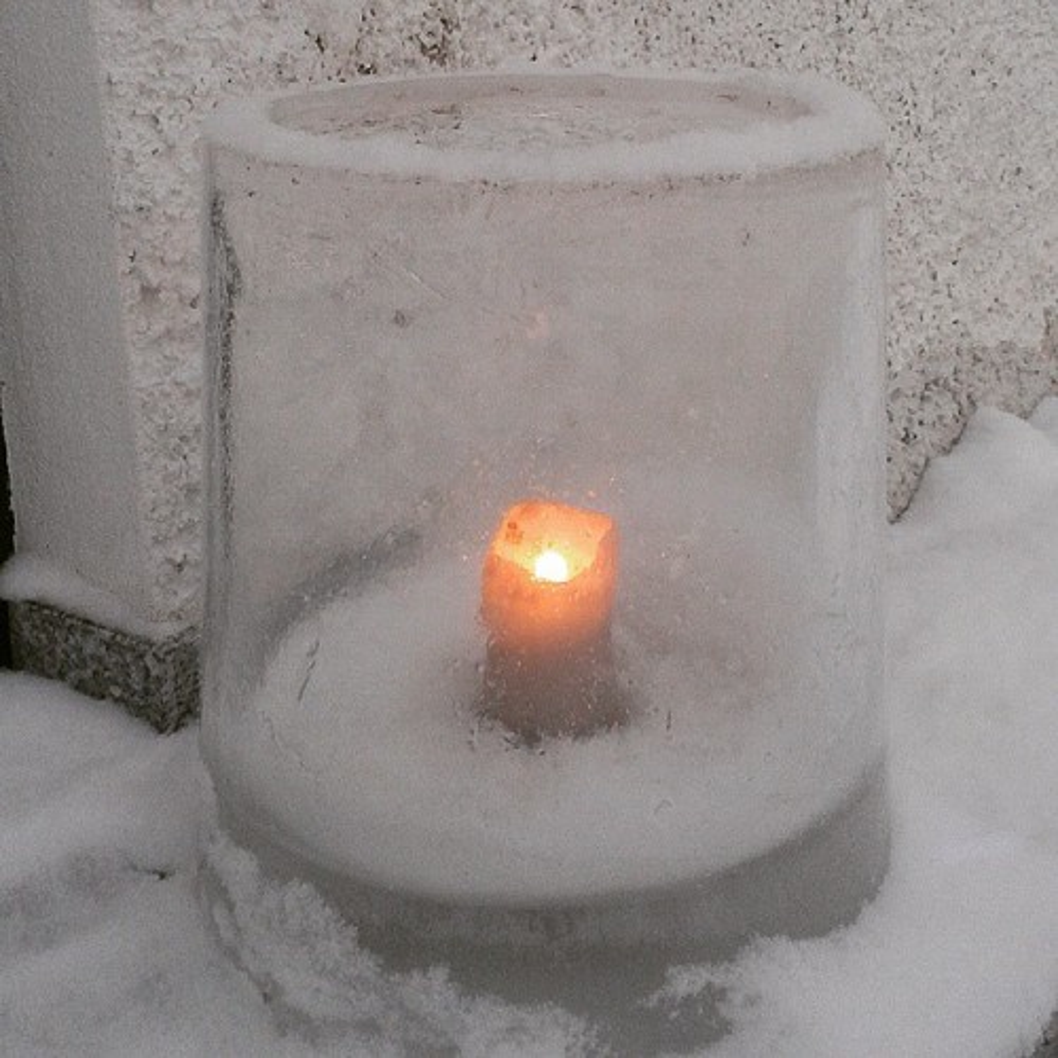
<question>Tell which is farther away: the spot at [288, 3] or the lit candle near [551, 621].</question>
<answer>the spot at [288, 3]</answer>
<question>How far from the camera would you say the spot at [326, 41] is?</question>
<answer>120.3 cm</answer>
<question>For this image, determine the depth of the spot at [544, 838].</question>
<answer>93.9 cm</answer>
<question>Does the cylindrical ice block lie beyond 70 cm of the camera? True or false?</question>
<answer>true</answer>
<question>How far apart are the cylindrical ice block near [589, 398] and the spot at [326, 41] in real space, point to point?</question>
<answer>34.1 cm</answer>
